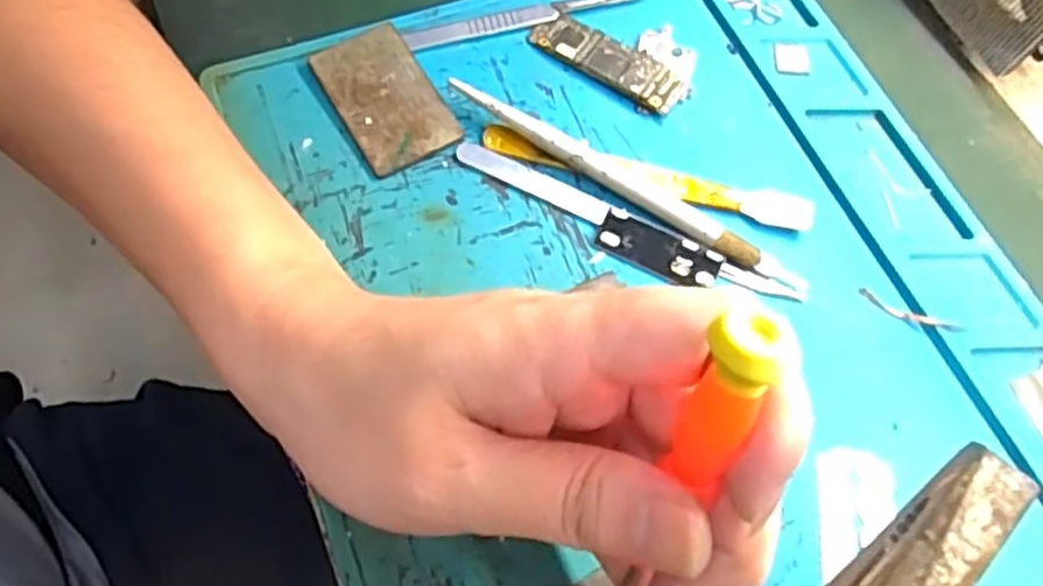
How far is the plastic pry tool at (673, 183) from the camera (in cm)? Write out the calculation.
Opposite edges: (480, 137), (812, 221)
Real size parallel to the image plane ≈ 12.5 cm
Size in the image = √((812 - 480)² + (221 - 137)²) = 342 px
Focal length ≈ 790 px
Depth = focal length × real size / size in the image = 790 × 12.5 / 342 = 28.9 cm
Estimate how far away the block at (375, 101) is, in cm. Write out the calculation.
Opposite edges: (351, 36), (424, 161)
Real size parallel to the image plane ≈ 5.4 cm
Size in the image = √((424 - 351)² + (161 - 36)²) = 145 px
Depth = focal length × real size / size in the image = 790 × 5.4 / 145 = 29.4 cm
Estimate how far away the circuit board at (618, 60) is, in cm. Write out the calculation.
Opposite edges: (544, 23), (680, 102)
Real size parallel to the image plane ≈ 6.2 cm
Size in the image = √((680 - 544)² + (102 - 23)²) = 157 px
Depth = focal length × real size / size in the image = 790 × 6.2 / 157 = 31.2 cm
